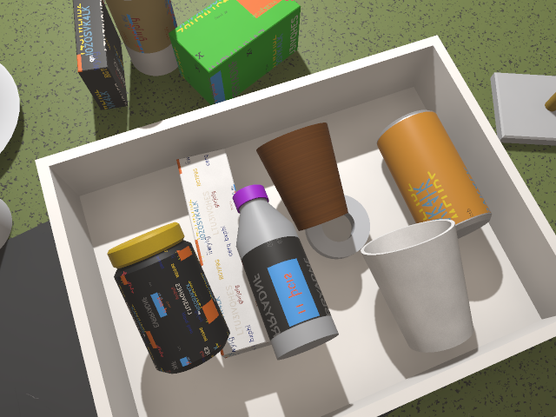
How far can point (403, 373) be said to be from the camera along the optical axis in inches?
17.57

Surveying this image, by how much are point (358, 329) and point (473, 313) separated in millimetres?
113

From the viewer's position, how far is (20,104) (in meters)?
0.543

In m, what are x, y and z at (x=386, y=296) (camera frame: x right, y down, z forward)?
(0.092, 0.075, 0.412)

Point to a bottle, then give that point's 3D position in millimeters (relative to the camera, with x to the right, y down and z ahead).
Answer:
(281, 276), at (2, 53, 384)

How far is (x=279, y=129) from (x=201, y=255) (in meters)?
0.169

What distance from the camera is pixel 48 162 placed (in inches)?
17.18

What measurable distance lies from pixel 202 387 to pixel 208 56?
312 mm

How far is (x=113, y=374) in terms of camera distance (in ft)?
1.325

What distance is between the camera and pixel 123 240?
19.19 inches

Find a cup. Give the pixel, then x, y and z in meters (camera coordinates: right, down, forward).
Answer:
(306,175), at (0.024, -0.029, 0.416)

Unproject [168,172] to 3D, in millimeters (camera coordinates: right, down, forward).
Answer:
(-113, -37, 513)

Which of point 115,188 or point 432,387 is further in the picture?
point 115,188

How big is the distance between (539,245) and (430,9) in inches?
12.91

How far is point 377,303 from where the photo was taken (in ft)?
1.536

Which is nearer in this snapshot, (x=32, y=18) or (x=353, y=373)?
(x=353, y=373)

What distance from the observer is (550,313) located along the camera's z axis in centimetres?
44.7

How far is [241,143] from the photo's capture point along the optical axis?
525 mm

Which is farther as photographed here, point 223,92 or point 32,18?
point 32,18

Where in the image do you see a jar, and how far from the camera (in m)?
(169, 299), 0.358 m
